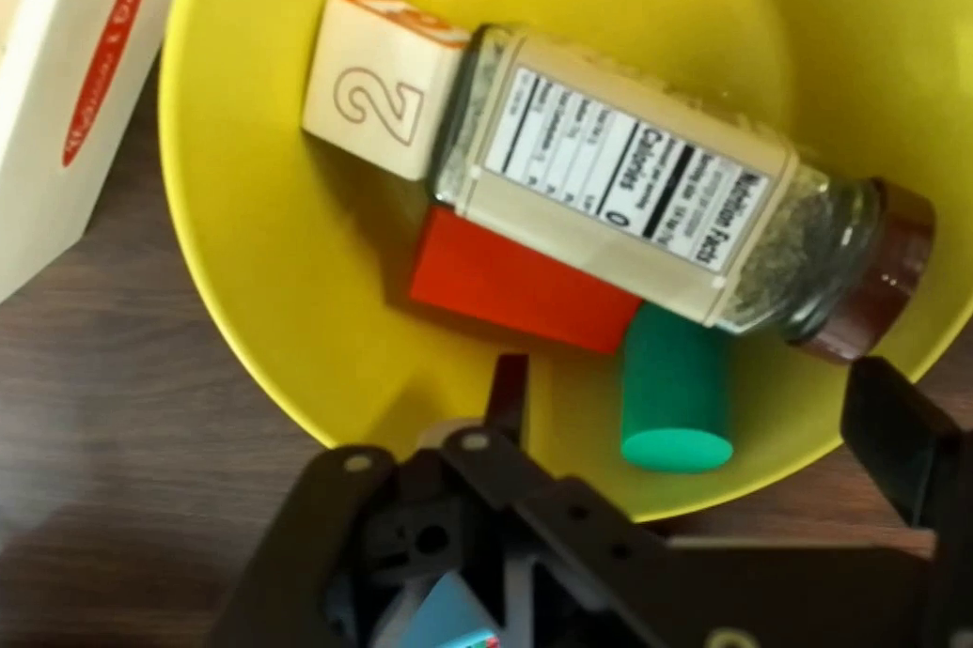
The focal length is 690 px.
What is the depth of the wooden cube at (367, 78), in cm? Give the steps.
Actual span ≈ 3.1 cm
Edge pixels: (313, 61), (445, 103)
Span in the image = √((445 - 313)² + (103 - 61)²) = 139 px
Depth = focal length · actual span / span in the image = 690 · 3.1 / 139 = 15.4 cm
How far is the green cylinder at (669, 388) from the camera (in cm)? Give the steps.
Actual span ≈ 2.9 cm
Edge pixels: (621, 388), (729, 388)
Span in the image = 729 - 621 = 108 px
Depth = focal length · actual span / span in the image = 690 · 2.9 / 108 = 18.5 cm
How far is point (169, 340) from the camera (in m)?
0.215
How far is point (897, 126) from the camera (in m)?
0.176
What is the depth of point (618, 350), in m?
0.204
